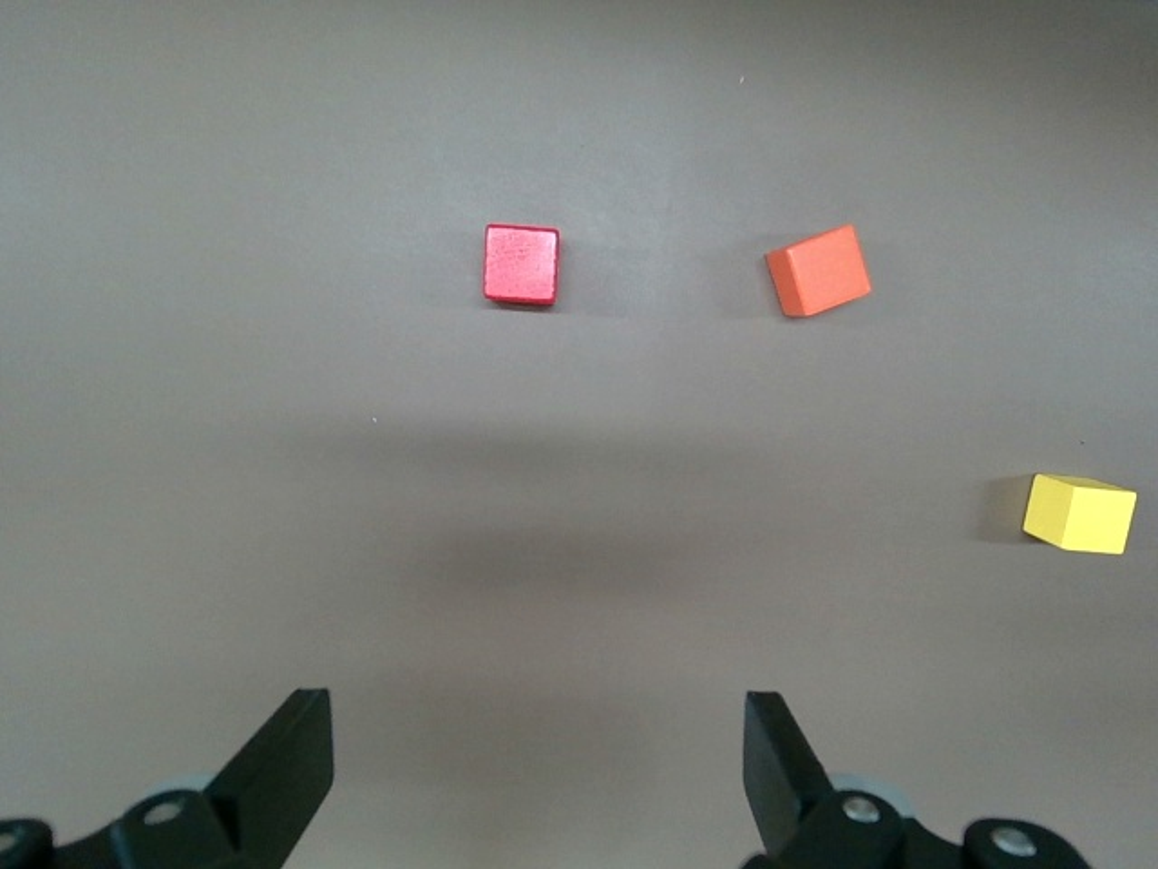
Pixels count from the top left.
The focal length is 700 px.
Query: What width must the gripper clear to close on the red block seen at [520, 263] (centimetres)? A rough figure will do. Number only.
Result: 5
Query: distance from camera to the yellow cube seen at [1079, 515] (centimetres)? A rough figure will do. Number only.
Result: 52
